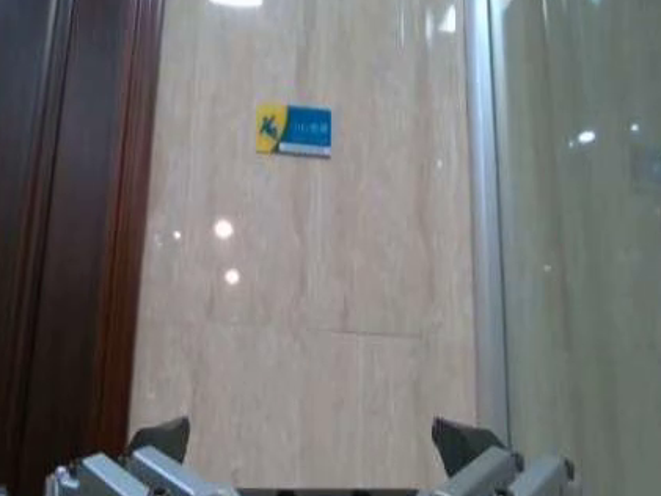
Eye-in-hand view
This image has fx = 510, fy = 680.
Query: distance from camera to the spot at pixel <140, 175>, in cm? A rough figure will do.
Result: 75 centimetres
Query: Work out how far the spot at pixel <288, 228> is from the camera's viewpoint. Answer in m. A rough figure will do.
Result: 0.79 metres
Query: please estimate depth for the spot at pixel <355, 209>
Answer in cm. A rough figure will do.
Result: 82 centimetres
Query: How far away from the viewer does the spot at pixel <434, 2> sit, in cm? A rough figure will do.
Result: 92 centimetres
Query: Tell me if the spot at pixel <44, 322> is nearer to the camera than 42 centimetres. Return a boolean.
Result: false
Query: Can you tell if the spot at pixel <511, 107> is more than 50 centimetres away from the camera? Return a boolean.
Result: true
